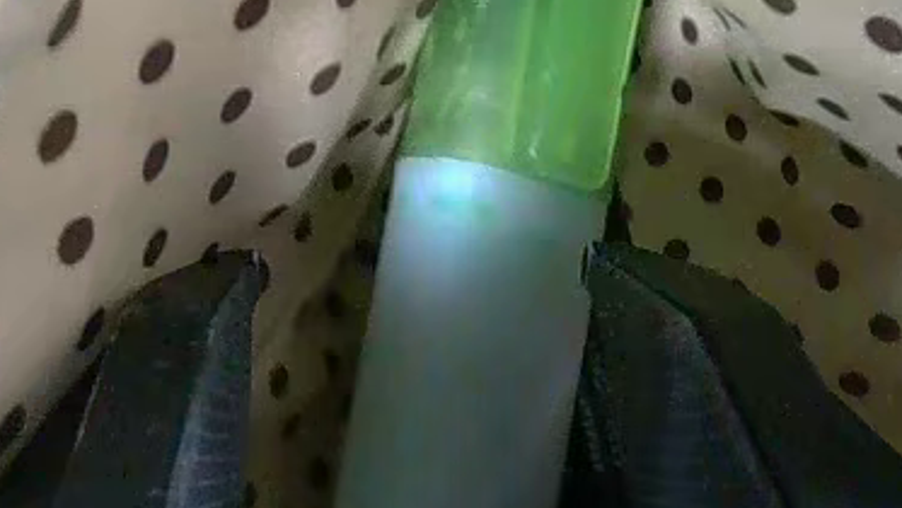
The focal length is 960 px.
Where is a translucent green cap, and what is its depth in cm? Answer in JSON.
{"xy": [530, 32], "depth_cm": 11.5}
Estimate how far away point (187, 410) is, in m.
0.069
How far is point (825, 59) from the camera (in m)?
0.098
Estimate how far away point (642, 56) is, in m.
0.137
